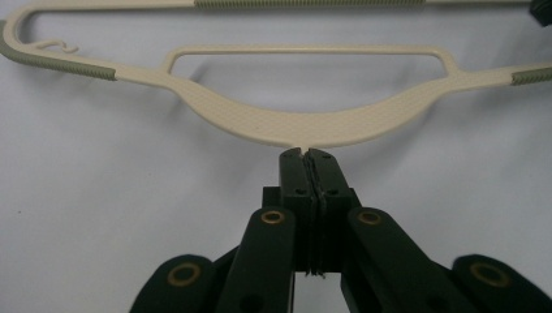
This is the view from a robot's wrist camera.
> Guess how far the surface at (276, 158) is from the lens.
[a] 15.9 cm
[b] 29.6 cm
a
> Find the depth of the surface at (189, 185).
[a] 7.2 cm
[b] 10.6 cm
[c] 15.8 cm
c
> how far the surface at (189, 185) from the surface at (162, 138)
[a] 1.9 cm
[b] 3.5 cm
b
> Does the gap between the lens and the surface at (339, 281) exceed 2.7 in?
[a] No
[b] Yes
b
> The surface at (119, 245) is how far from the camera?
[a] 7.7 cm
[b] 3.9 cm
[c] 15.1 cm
c
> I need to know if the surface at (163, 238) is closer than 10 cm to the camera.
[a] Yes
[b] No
b
